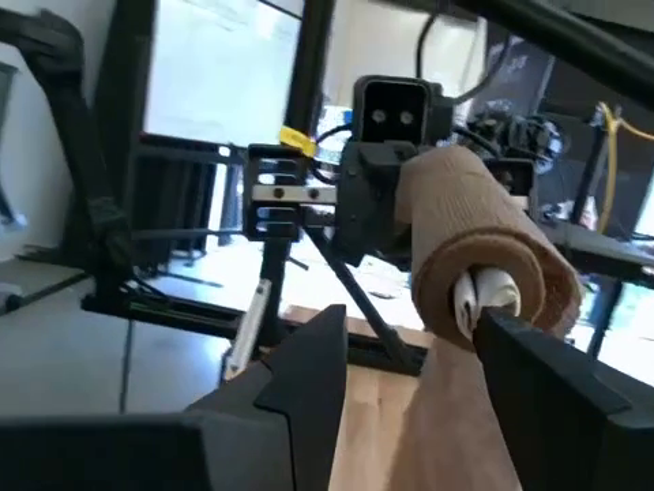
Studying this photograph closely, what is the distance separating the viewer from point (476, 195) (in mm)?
138

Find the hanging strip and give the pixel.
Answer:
[439,409]

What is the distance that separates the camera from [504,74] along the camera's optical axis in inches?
47.64

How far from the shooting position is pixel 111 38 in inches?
95.64

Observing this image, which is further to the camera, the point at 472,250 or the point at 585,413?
the point at 472,250

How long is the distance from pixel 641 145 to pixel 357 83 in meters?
3.668

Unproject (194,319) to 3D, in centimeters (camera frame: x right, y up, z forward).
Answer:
(-20.4, -11.5, 71.1)

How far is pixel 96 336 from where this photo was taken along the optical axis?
6.833 ft

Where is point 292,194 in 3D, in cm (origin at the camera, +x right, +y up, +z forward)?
(-1.9, 3.0, 26.3)

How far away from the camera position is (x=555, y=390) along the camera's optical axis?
0.066m

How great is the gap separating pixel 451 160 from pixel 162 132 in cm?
253.9

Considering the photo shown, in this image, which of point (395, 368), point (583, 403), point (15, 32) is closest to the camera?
point (583, 403)

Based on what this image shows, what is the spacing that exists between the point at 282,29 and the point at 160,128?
97.6 cm

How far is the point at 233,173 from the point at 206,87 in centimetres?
69.6

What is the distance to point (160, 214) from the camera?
269.3 cm

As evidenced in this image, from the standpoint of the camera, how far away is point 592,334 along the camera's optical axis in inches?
99.21

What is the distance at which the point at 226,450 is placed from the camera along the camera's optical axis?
0.042 meters

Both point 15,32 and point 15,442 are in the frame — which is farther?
point 15,32
